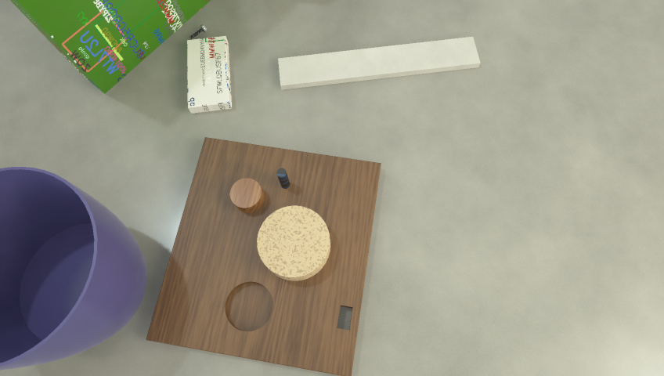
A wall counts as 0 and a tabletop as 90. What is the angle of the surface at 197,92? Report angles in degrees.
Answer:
90°
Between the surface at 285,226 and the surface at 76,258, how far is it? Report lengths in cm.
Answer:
16 centimetres
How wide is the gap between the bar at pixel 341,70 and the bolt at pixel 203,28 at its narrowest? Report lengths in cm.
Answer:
8 centimetres
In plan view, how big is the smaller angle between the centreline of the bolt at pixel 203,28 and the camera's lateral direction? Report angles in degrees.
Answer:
44°
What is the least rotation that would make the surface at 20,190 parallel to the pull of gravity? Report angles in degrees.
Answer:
2°
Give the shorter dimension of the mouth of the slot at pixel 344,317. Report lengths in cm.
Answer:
1 centimetre
